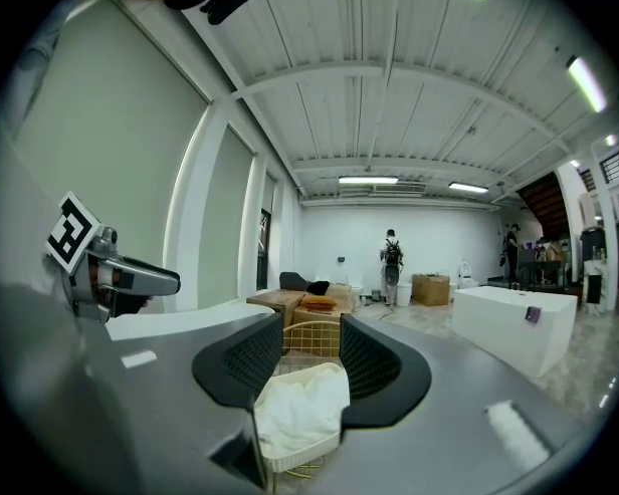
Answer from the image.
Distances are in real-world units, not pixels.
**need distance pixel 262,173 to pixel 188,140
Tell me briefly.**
Close to 3.7 ft.

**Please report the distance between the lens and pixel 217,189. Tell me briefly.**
4.6 ft from the camera.

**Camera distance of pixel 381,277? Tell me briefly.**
It's 11.4 ft away.

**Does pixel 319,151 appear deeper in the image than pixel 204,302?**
yes

